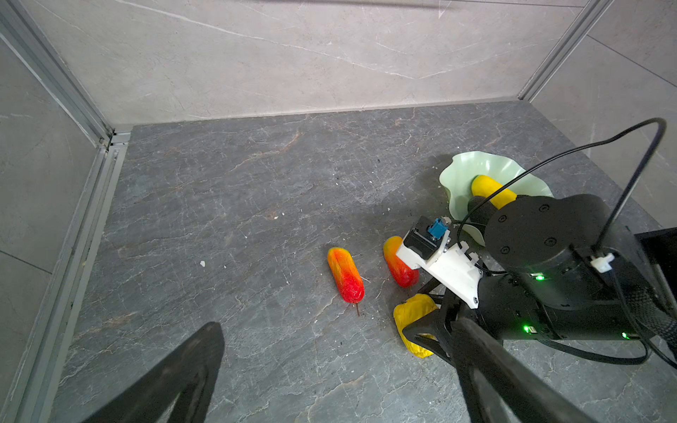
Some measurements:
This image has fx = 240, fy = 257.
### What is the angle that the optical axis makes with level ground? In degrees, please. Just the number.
56

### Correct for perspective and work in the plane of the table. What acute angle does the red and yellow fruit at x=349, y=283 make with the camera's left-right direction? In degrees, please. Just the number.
65

